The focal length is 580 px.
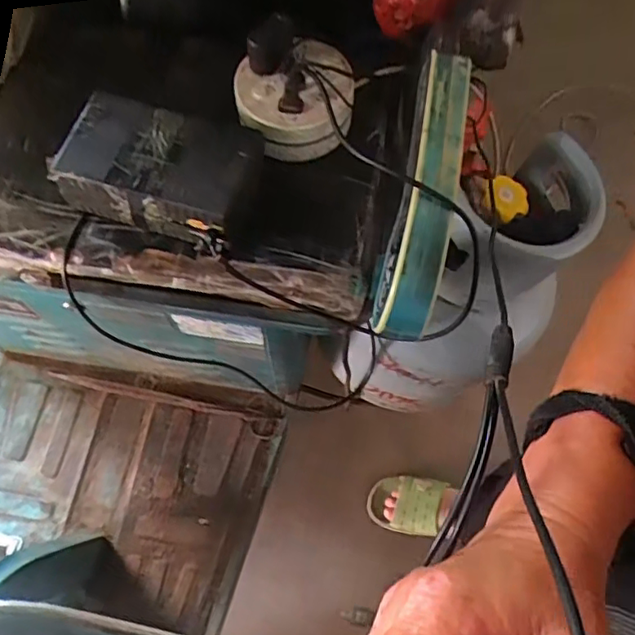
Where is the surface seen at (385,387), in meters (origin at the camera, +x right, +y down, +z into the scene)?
(0.096, 0.098, 0.820)

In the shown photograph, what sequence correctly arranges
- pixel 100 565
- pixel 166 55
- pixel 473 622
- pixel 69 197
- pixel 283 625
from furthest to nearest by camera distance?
pixel 283 625 → pixel 100 565 → pixel 166 55 → pixel 69 197 → pixel 473 622

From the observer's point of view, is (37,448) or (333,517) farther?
(333,517)

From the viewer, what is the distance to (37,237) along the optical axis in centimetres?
62.7

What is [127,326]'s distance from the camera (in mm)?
730

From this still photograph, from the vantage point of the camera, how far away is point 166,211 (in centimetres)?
57.7

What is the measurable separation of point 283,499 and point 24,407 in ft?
1.516

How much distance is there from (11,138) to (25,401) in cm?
44.8

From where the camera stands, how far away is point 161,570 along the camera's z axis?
839 millimetres

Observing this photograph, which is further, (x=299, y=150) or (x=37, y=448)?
(x=37, y=448)

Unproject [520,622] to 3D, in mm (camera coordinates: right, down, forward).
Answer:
(70, 105, 199)

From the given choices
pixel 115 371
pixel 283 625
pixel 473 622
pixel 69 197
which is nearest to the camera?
pixel 473 622

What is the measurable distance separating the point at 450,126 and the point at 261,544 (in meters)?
0.825

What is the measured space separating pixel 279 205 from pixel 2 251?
30.7cm

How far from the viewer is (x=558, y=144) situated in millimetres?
608

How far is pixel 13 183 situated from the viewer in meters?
0.641

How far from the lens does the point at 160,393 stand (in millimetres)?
925

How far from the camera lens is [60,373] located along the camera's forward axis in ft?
3.052

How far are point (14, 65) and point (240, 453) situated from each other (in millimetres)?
595

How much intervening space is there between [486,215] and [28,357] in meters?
0.742

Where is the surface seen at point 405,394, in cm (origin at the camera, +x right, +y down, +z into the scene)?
(12.4, 10.9, 82.2)

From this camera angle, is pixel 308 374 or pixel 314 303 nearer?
pixel 314 303

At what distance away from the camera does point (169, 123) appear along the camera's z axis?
1.954 feet
